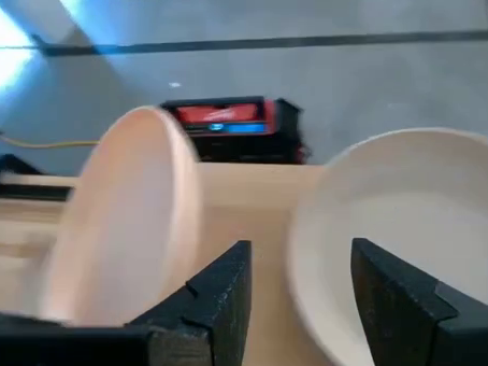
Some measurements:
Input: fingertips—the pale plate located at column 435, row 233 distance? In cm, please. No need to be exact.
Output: Roughly 22 centimetres
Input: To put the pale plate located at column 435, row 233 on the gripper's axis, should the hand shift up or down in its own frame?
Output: Down
